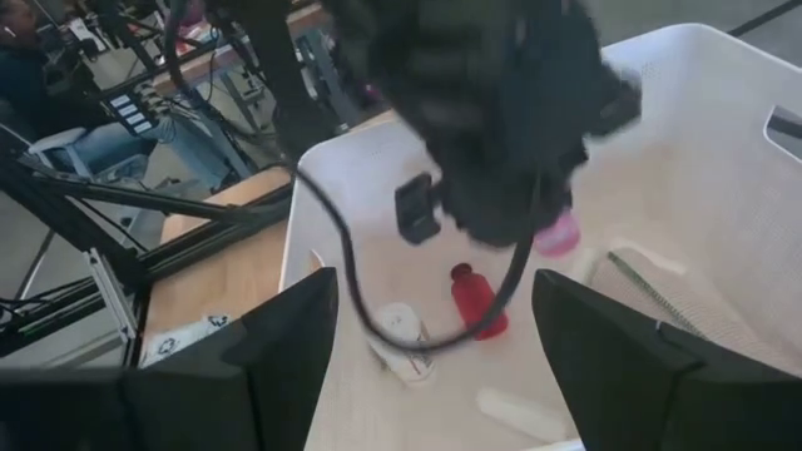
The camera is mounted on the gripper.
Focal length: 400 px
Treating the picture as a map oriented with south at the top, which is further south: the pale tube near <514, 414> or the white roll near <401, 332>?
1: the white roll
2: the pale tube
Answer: 1
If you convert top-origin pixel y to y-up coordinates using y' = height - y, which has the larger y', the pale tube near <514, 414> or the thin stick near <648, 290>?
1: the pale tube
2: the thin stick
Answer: 2
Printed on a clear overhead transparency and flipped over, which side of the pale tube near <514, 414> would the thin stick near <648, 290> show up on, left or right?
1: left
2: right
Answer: 1
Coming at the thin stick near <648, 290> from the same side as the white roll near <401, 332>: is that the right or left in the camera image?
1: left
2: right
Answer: 1
